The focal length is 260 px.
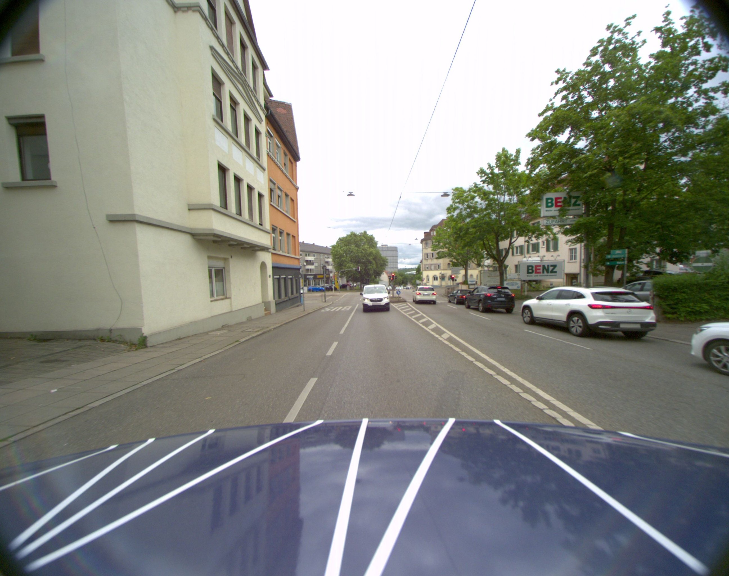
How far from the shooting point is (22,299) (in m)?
7.18

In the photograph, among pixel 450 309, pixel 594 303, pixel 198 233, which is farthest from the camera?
pixel 450 309

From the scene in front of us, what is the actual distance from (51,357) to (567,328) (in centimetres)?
1445

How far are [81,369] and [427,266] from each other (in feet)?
231

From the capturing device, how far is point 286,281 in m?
20.6

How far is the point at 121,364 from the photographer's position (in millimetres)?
6173

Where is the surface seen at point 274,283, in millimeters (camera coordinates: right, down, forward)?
(-6402, -543, 17908)

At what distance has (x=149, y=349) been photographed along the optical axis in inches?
288

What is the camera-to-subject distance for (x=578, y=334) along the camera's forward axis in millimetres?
8093

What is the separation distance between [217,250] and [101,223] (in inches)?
160

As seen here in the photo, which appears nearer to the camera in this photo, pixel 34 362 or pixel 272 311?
pixel 34 362

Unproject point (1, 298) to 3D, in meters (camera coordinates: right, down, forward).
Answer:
(-10.20, 0.21, 7.17)

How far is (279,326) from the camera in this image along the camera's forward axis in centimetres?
1196

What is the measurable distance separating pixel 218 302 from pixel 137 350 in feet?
13.7

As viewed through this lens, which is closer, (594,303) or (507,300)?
(594,303)

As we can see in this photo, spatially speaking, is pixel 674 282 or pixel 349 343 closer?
pixel 349 343

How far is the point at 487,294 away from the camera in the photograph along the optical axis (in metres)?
15.0

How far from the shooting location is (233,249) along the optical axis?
1205 cm

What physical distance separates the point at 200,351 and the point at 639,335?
41.1ft

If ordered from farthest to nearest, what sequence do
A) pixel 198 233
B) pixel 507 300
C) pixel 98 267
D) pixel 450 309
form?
pixel 450 309, pixel 507 300, pixel 198 233, pixel 98 267

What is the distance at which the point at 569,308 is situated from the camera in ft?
27.5

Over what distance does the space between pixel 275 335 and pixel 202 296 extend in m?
3.16

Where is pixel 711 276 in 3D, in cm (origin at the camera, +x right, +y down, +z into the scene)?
(1267, -52, 939)
